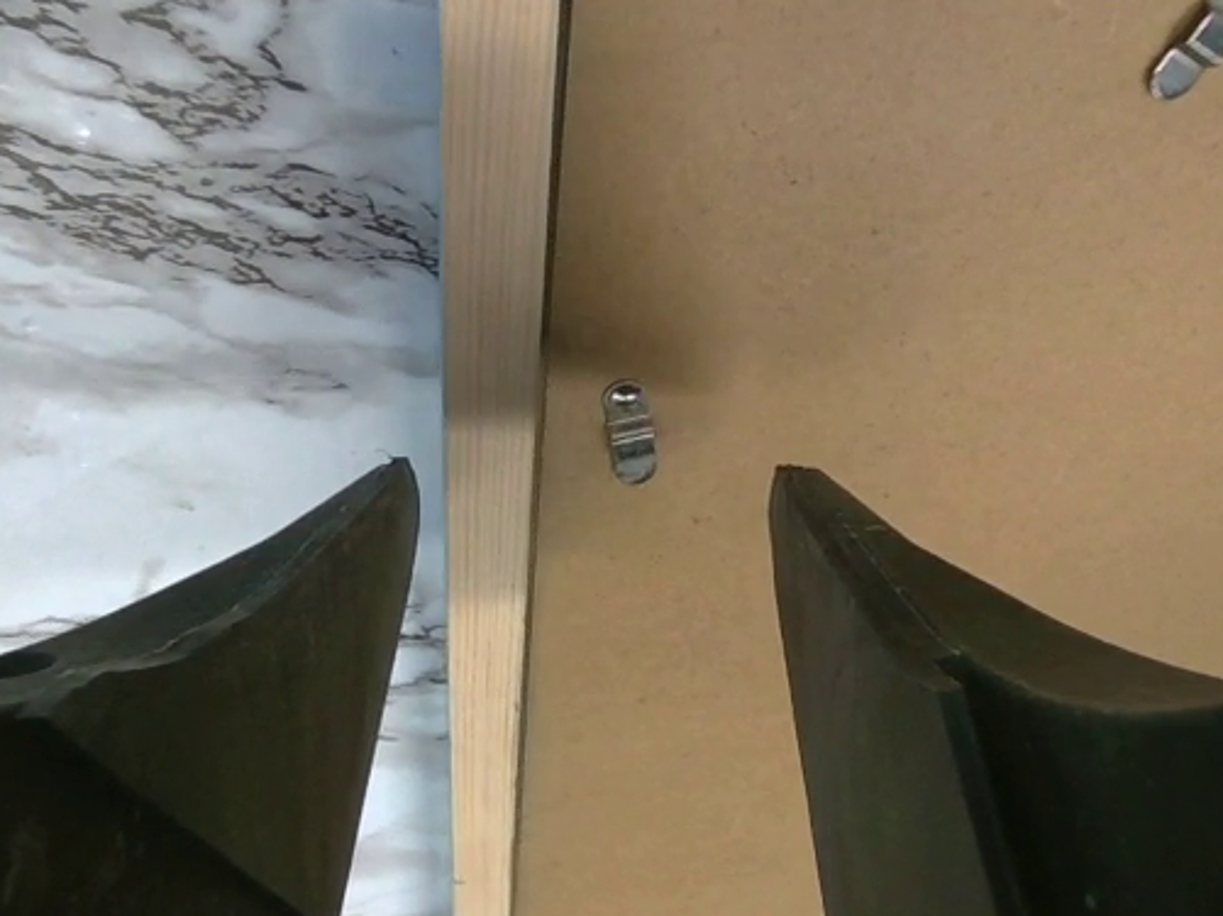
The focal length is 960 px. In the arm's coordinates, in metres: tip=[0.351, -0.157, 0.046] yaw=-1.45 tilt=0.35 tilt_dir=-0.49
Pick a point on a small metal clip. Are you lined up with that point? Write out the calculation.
Small metal clip: pixel (626, 409)
Going straight down, the gripper lands at: (575, 396)
Offset right in the picture ≈ 0.009 m
Offset up in the picture ≈ -0.004 m
Picture right, in the arm's axes = (cos(yaw), sin(yaw)) = (cos(-1.45), sin(-1.45)) = (0.121, -0.993)
Picture up, in the arm's axes = (-sin(yaw), cos(yaw)) = (0.993, 0.121)
Move = offset right · picture right + offset up · picture up = 0.009 · (0.121, -0.993) + (-0.004) · (0.993, 0.121) = (-0.003, -0.009) m
New position = tip + move = (0.351, -0.157) + (-0.003, -0.009) = (0.348, -0.166) m
Distance to move = √((-0.003)² + (-0.009)²) = 0.009 m
Lined up (within 0.02 m)? 0.009 < 0.02, so yes
